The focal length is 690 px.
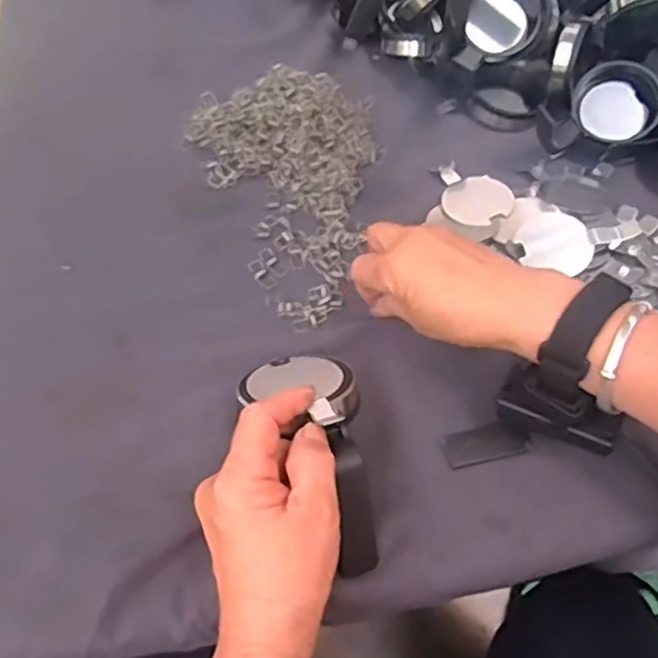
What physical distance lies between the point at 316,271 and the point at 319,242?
26 millimetres

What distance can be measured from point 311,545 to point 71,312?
25.2cm

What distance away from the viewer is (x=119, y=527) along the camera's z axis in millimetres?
380

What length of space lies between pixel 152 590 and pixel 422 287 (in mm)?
224

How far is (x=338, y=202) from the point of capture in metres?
0.52

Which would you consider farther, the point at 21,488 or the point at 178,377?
the point at 178,377

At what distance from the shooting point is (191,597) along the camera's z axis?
1.182 ft

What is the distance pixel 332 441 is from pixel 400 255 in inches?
4.76

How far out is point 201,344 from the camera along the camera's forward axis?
45.4cm

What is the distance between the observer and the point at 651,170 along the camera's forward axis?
582 mm

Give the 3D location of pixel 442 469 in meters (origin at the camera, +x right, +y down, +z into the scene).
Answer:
(0.068, 0.084, 0.409)

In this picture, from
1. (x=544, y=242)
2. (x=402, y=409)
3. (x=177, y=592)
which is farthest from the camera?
(x=544, y=242)

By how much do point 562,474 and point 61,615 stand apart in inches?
11.37

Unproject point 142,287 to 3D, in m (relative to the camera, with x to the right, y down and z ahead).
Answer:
(-0.130, -0.028, 0.480)

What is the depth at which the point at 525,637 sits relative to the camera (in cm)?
47.3

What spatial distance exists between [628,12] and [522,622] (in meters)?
0.51

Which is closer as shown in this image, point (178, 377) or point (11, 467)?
point (11, 467)

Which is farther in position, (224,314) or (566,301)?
(224,314)

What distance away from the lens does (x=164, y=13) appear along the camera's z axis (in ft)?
2.24

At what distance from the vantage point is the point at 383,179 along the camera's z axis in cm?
56.7

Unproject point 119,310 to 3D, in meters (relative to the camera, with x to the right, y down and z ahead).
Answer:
(-0.143, -0.013, 0.470)

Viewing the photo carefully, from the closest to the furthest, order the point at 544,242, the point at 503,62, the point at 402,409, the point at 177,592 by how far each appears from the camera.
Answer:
the point at 177,592 < the point at 402,409 < the point at 544,242 < the point at 503,62

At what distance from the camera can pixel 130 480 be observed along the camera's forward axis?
0.40 m
